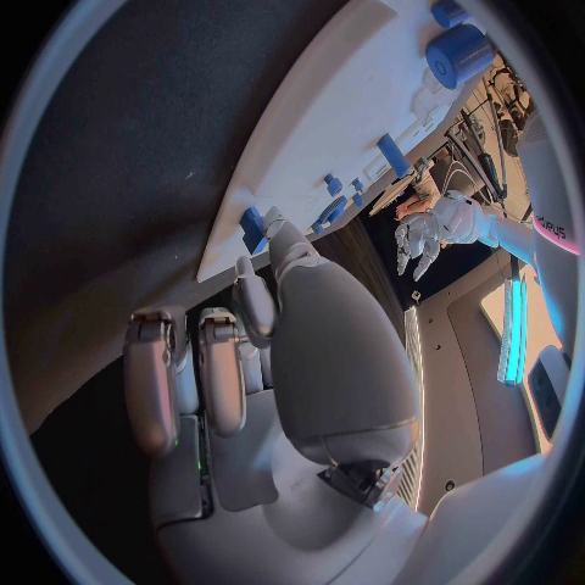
Tell me the distance from the viewpoint to pixel (211,219).
1: 6.6 inches
2: 9.9 inches
3: 4.4 inches

3

Between pixel (157,193) and pixel (289,165), what's closest to the camera?
1: pixel (157,193)
2: pixel (289,165)

1

How far are pixel (219,206) and pixel (289,165) from each other?
1: 2.2 inches
2: 1.1 inches
3: 0.6 inches
4: 0.3 inches

1

Pixel (211,219) from pixel (157,193), distance?
1: 2.0 inches
2: 4.0 inches

1

How far into the scene is pixel (257,222), counting from the camera?
1: 4.7 inches
2: 10.2 inches

1

is pixel (354,135) further away than 2 inches from cam
1: No
2: Yes

2

